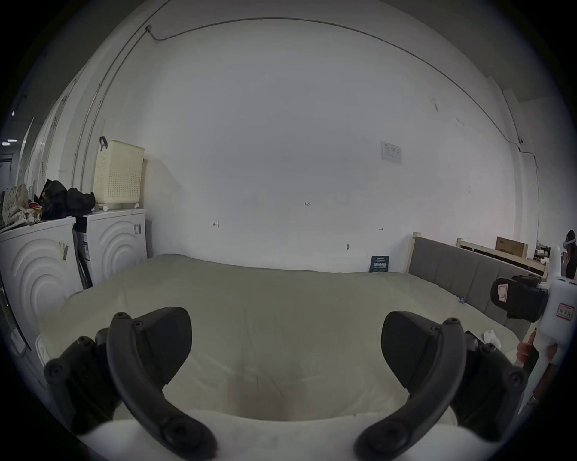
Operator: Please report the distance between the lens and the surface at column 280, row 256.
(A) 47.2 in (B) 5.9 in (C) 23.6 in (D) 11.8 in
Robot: A
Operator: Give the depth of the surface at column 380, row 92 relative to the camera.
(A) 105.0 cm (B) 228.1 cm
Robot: A
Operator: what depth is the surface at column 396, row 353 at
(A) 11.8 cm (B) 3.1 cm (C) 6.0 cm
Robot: C
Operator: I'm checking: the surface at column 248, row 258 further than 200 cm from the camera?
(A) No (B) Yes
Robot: A
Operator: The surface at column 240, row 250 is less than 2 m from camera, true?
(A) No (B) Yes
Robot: B
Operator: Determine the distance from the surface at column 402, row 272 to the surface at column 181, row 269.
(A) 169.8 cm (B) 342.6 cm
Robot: A
